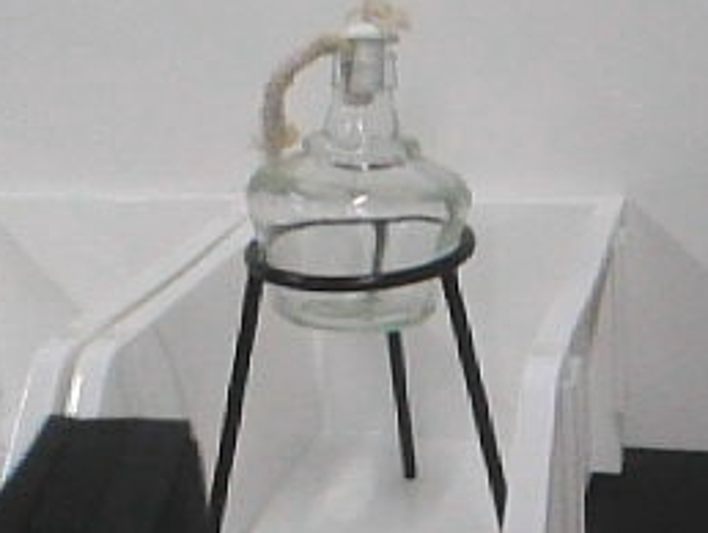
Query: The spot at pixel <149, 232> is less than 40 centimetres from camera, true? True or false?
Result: false
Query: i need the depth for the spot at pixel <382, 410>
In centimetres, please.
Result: Close to 60.2 centimetres.
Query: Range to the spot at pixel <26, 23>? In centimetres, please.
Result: About 63.1 centimetres.
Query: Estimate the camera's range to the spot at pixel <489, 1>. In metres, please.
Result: Looks like 0.565 metres.
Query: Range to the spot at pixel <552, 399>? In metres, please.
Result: Depth: 0.397 metres.
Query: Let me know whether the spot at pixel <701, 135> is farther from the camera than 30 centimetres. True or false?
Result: true
